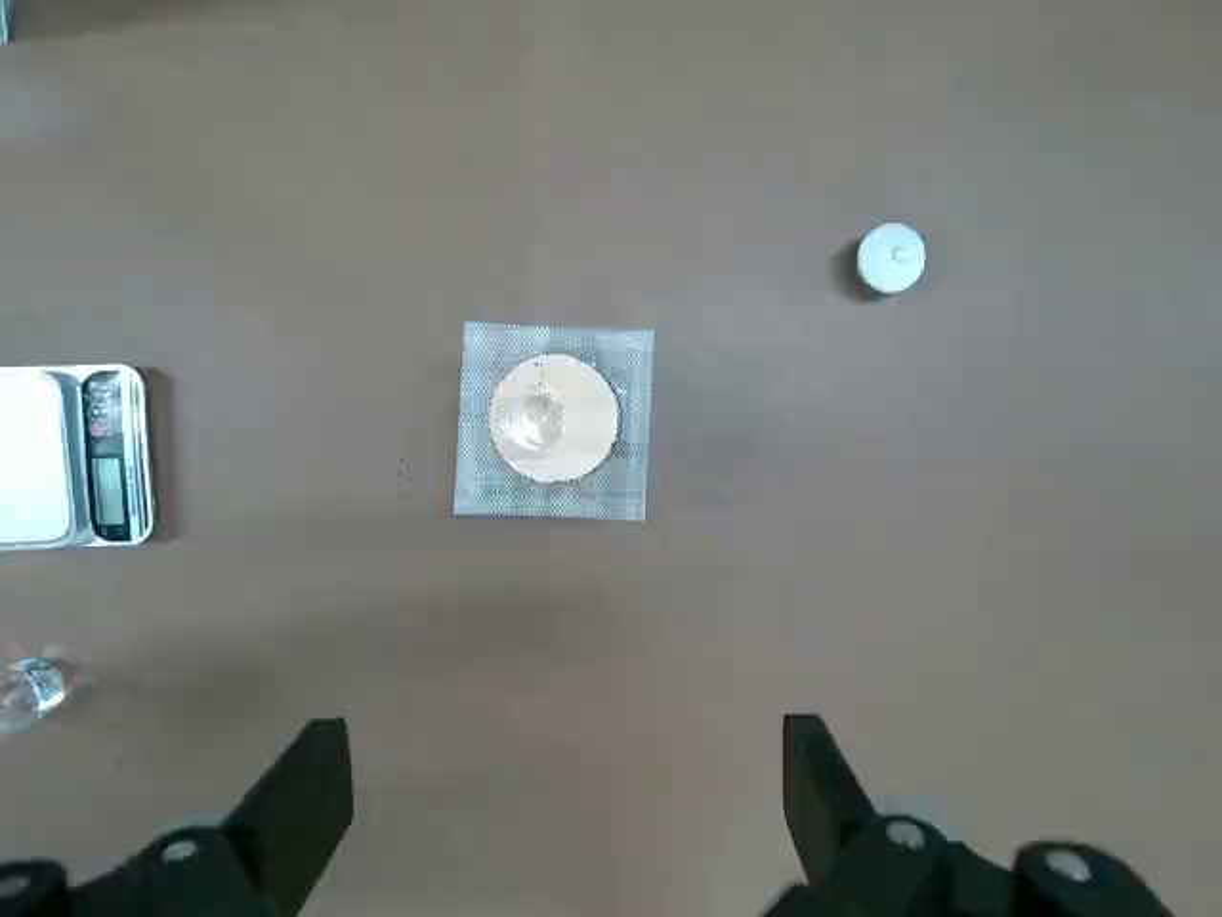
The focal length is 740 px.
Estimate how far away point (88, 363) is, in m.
0.614
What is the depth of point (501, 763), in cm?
62.4
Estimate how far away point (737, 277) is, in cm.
59.3
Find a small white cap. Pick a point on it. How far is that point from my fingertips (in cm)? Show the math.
Where the fingertips would meet: at (572, 720), depth ~ 15.6 cm
Small white cap: at (888, 253), depth ~ 56.2 cm
Forward = object depth - fingertip depth = 56.2 - 15.6 = 40.6 cm
Right of the fingertips ~ 21.9 cm
Down from the fingertips ~ -21.4 cm
Straight-line distance = sqrt(forward**2 + right**2 + down**2) = sqrt(40.6**2 + 21.9**2 + (-21.4)**2) = 50.9 cm
